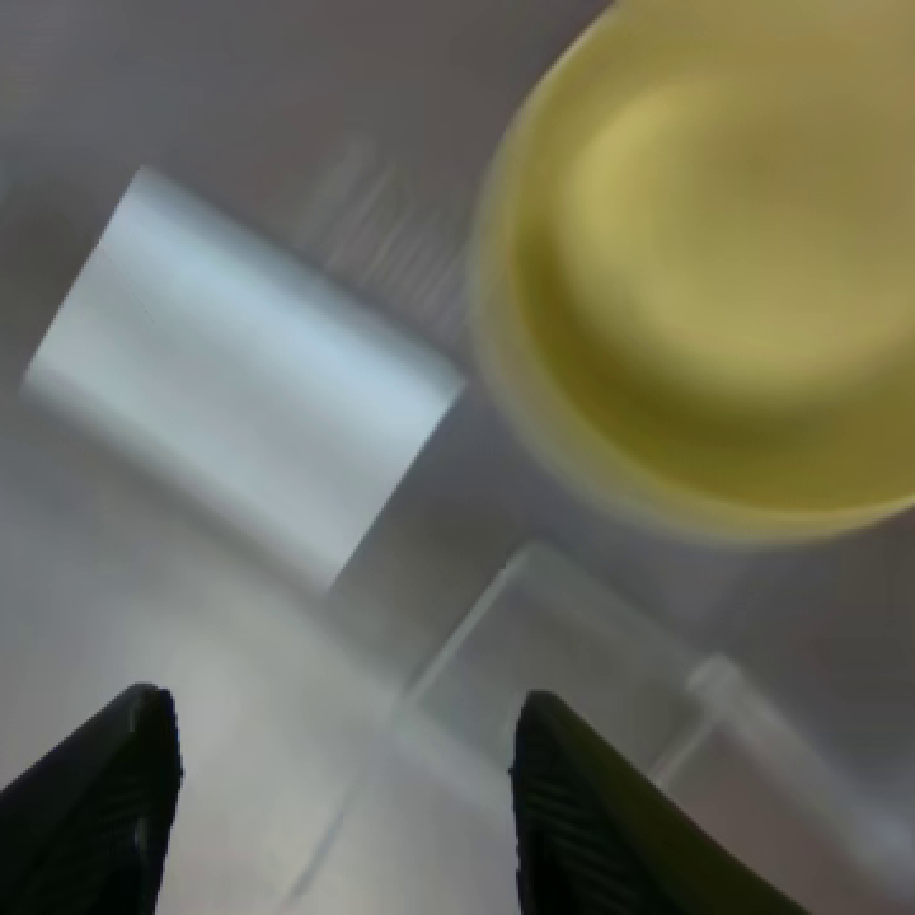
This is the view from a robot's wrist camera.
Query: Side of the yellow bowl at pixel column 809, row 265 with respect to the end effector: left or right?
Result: right
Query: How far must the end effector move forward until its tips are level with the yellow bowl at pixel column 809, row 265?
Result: 6.0 in
